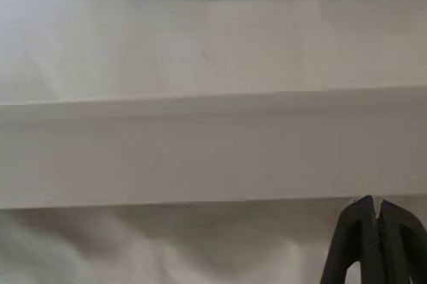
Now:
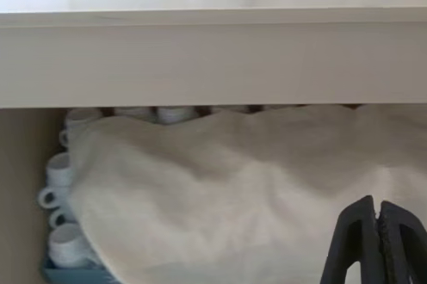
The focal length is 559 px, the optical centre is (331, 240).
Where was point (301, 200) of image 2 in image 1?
[198, 282]
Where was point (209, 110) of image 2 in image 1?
hidden
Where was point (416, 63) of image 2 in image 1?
[273, 158]
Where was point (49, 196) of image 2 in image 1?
out of view
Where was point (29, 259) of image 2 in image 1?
out of view
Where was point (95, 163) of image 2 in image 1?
out of view
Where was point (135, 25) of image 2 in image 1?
out of view
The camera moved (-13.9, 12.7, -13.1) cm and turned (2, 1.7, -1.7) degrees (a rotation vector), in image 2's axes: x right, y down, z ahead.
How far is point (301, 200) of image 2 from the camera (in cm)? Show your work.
Match in image 1: (198, 282)
Lens distortion: small
Without the rotation = (198, 282) rotated by (-2, -1.7, 1.7) degrees = (178, 298)
Shift in x = 178 - 301 = -123 px
Pixels from centre = 178 - 331 = -153 px
Depth = (focal length * move right - pixels from centre * move ahead) / shift = (559 * (-13.9) - (-153) * (-13.1)) / (-123) = (-7770.1 - 2004.3) / (-123) = -9774.4 / (-123) = 79.5 cm
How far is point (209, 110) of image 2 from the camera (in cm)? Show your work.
Match in image 1: hidden, so can't triangulate
Depth: about 93.0 cm
